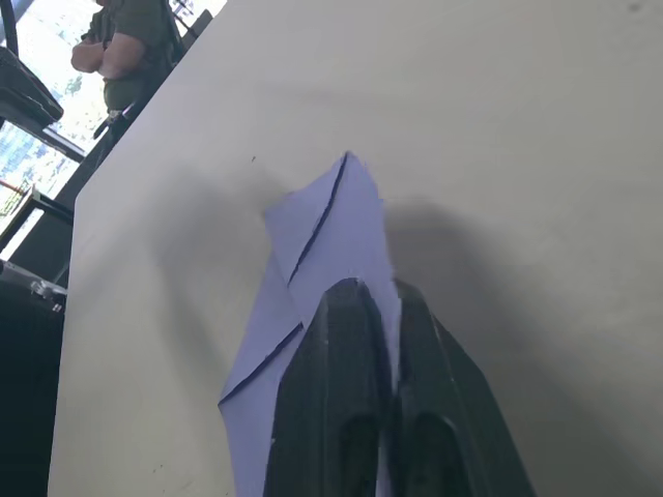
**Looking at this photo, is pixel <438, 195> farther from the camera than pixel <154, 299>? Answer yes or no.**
No

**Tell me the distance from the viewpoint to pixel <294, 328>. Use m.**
Its depth is about 0.135 m.

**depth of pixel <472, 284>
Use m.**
The camera is 0.113 m from pixel <472, 284>.

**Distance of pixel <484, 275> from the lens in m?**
It's about 0.112 m away.

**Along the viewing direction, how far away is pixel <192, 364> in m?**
That's 0.186 m.

